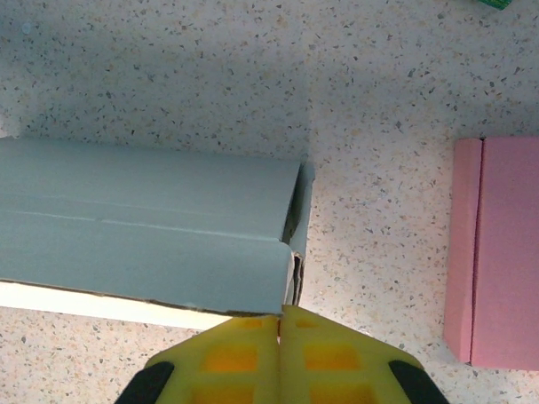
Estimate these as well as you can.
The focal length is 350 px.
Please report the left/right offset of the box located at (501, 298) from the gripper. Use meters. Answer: Right by 0.124 meters.
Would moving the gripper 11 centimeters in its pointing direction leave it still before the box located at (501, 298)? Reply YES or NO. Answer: NO.
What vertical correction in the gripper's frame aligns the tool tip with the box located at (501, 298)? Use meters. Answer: Down by 0.063 meters.
